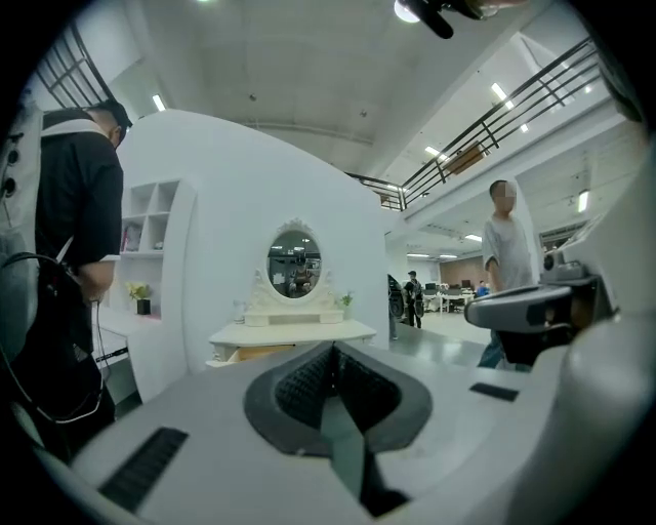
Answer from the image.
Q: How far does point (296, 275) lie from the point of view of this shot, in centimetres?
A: 126.4 centimetres from the camera.
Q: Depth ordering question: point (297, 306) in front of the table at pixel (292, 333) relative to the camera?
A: no
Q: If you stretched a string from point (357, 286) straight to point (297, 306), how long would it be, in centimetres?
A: Around 54.5 centimetres, point to point.
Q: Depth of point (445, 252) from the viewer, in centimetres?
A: Roughly 591.5 centimetres.
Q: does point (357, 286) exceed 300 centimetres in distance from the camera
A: no
